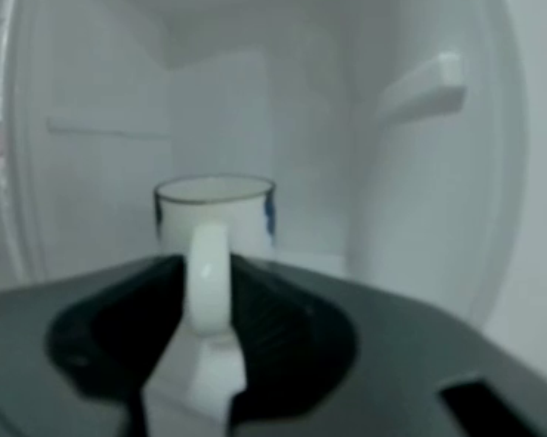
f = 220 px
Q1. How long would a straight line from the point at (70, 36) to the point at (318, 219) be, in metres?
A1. 0.287 m.

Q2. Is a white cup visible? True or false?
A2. True.

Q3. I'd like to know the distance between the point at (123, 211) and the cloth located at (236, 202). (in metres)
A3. Cloth not found.

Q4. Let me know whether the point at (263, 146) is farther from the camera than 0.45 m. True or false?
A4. False.

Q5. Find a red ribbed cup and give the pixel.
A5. Not in the image.

